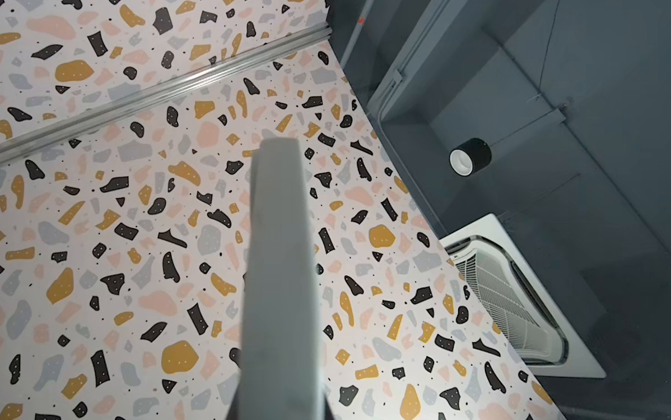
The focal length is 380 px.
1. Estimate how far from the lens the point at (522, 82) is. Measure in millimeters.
Approximately 2781 millimeters
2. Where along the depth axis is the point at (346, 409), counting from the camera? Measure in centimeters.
Approximately 77 centimeters
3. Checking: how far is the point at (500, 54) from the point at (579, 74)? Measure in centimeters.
Approximately 52 centimeters
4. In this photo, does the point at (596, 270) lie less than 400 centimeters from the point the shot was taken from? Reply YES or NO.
YES
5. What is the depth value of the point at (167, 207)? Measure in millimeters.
Approximately 755 millimeters
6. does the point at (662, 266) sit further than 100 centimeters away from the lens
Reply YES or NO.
YES
